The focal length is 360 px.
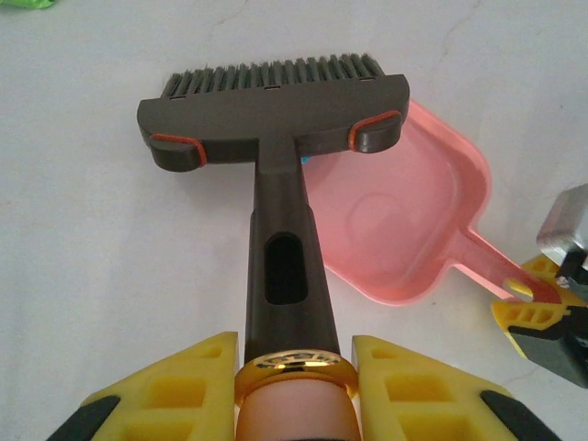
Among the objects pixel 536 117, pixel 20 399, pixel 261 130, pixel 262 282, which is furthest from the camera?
pixel 536 117

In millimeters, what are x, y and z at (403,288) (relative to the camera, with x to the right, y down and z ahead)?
(82, 52, 272)

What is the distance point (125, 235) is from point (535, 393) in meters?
0.333

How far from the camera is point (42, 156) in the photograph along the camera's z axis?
0.786 feet

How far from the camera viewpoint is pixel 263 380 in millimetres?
76

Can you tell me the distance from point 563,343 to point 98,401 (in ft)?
0.776

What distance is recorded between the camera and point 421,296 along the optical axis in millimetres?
270

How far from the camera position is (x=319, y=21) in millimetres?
281

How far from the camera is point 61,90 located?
0.245 metres

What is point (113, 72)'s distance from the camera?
252mm

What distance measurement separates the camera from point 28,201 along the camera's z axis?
236mm

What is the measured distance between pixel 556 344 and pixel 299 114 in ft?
0.642

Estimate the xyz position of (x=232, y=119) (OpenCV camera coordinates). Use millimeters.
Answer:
(-29, -48, 172)

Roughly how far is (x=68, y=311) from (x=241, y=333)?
114mm

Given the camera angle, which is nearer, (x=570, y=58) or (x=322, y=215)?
(x=322, y=215)

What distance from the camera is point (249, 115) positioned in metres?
0.173

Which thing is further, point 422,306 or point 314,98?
point 422,306
